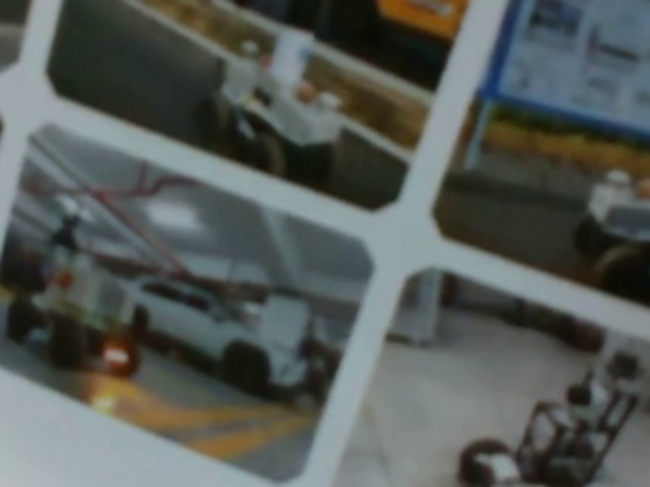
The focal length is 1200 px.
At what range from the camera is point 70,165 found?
5.00 inches

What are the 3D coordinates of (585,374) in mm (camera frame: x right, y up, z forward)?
(25, -13, 117)

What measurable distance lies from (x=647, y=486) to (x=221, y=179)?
51 millimetres

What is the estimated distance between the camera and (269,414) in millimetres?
124

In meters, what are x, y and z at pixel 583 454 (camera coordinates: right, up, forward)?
(0.025, -0.021, 0.118)

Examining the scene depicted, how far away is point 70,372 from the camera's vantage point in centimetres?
13.0

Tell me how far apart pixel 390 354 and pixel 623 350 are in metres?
0.022

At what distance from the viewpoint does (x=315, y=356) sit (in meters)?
0.122

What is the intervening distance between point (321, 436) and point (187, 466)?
15 millimetres

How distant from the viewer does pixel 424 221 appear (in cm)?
11.8

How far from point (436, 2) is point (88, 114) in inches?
1.47

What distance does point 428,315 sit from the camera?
11.9 centimetres

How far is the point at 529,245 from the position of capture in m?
0.116

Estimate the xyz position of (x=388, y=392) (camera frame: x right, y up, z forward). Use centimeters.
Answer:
(0.6, -1.5, 12.1)

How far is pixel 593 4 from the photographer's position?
4.43 inches

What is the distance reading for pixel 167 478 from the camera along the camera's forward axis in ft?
0.420
